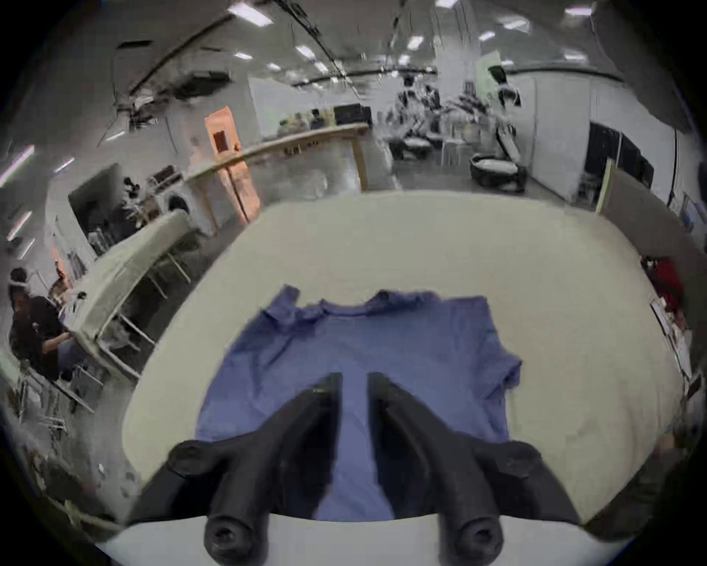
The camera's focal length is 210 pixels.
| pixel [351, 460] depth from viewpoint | 218 millimetres. |
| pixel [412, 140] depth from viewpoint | 2843 millimetres. |
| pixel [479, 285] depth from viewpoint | 414 millimetres. |
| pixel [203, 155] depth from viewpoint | 4998 millimetres. |
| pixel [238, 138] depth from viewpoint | 4907 millimetres. |
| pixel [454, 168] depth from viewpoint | 2641 millimetres. |
